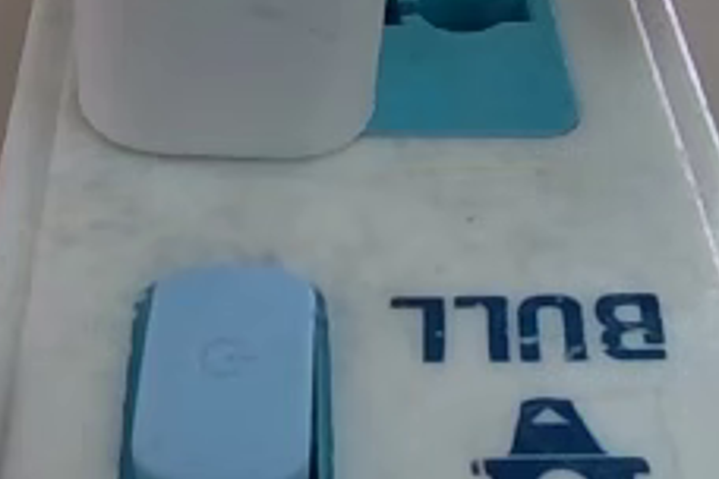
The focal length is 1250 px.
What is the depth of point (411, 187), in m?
0.095
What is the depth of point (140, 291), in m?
0.088
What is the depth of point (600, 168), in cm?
9.6
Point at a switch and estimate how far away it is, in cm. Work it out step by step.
Pixel: (225, 395)
Edges: (127, 403), (323, 403)
Span in pixels = 323 − 127 = 196 px
Actual span ≈ 1.2 cm
Depth = focal length × actual span ÷ span in pixels = 1250 × 1.2 ÷ 196 = 7.7 cm
